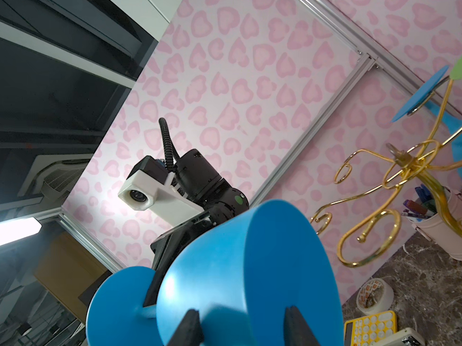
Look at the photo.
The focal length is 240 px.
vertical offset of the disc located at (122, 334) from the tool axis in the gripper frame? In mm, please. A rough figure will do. Down by 97 millimeters.
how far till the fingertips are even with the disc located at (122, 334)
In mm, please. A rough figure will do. 58 millimeters.
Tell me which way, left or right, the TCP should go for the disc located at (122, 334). Left.
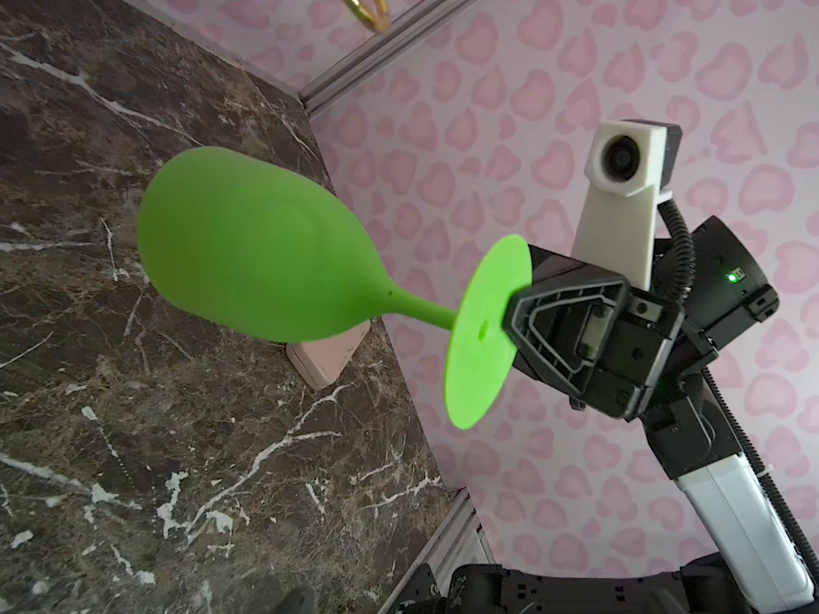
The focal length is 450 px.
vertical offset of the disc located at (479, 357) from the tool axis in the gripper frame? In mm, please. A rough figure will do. Up by 7 millimeters.
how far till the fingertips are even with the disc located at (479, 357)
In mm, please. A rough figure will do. 96 millimeters.
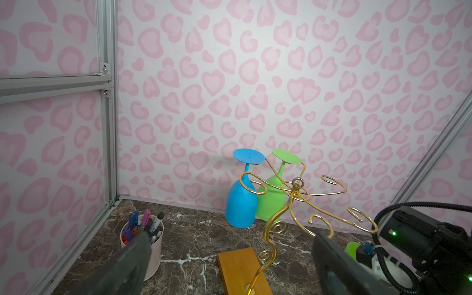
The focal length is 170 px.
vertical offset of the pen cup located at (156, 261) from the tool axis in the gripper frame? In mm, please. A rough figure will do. Down by 344 millimeters.
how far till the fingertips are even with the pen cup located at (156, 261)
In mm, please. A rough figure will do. 189 millimeters.
